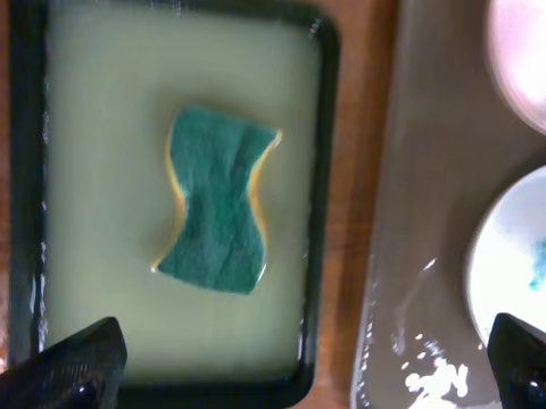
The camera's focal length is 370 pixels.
From where the picture was taken, the dark tray seen at (422, 227) is about 0.305 m away.
With the gripper as reference, the dark tray seen at (422, 227) sits to the right.
Depth-wise, along the approach, the teal sponge seen at (218, 198) lies in front of the fingers by 0.152 m.
